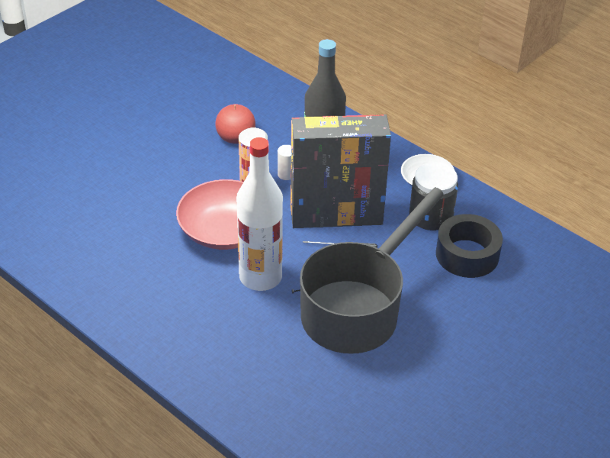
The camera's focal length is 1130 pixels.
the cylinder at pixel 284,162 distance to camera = 2.15 m
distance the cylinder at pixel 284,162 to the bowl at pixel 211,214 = 0.17 m
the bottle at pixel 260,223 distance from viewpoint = 1.86 m
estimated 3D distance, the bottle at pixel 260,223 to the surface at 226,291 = 0.17 m
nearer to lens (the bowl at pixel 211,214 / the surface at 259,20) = the bowl at pixel 211,214
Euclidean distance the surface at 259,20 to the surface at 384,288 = 1.89 m
